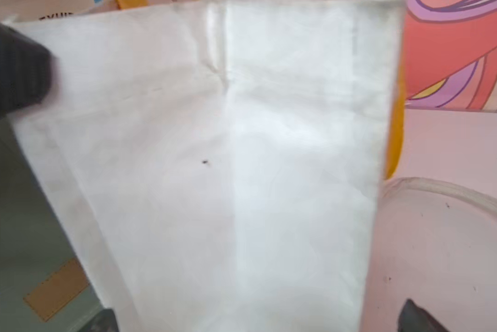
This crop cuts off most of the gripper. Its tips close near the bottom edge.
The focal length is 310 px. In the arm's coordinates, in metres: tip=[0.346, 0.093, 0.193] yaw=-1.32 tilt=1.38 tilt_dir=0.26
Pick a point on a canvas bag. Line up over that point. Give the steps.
Canvas bag: pixel (201, 139)
Where the gripper would land: below the picture
Error right in the picture ≈ -0.023 m
Error up in the picture ≈ 0.053 m
Picture right, in the arm's axes = (cos(yaw), sin(yaw)) = (cos(-1.32), sin(-1.32)) = (0.248, -0.969)
Picture up, in the arm's axes = (-sin(yaw), cos(yaw)) = (0.969, 0.248)
Move = error right · picture right + error up · picture up = -0.023 · (0.248, -0.969) + 0.053 · (0.969, 0.248) = (0.046, 0.035) m
New position = tip + move = (0.346, 0.093) + (0.046, 0.035) = (0.392, 0.128) m
Distance to move = √(0.046² + 0.035²) = 0.058 m
Lined up to begin with (within 0.02 m)? 0.058 ≥ 0.02, so no
